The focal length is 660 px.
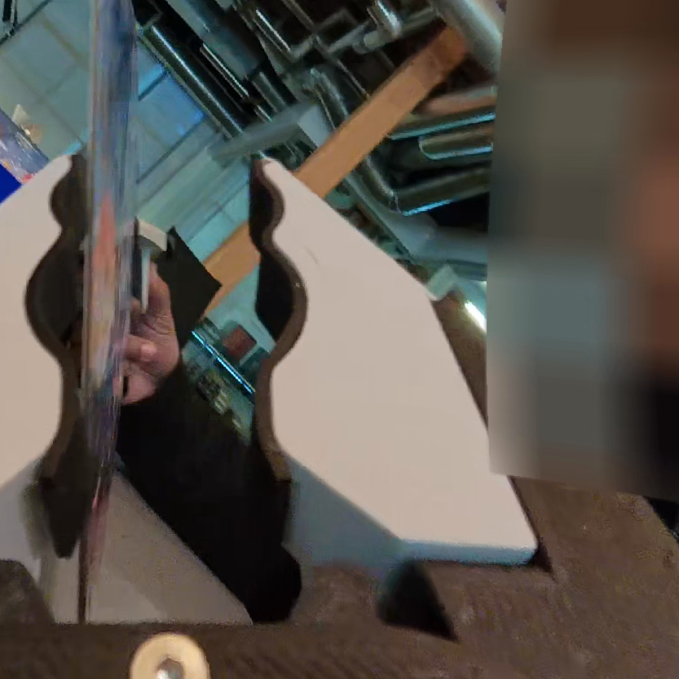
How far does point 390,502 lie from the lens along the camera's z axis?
7.4 cm

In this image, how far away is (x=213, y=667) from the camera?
0.055 m

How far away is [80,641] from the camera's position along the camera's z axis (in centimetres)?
5.3

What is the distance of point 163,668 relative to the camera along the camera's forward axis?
0.180 feet

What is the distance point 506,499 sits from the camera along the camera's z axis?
7.8 centimetres
